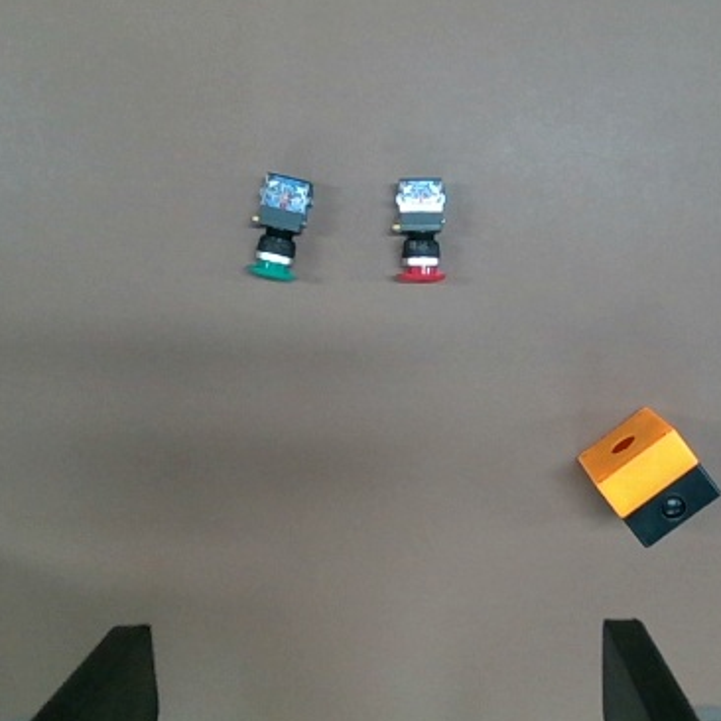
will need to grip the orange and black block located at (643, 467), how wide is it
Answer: about 0.071 m
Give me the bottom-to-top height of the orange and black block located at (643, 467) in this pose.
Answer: about 0.077 m
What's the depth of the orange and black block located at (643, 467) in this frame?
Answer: about 0.565 m
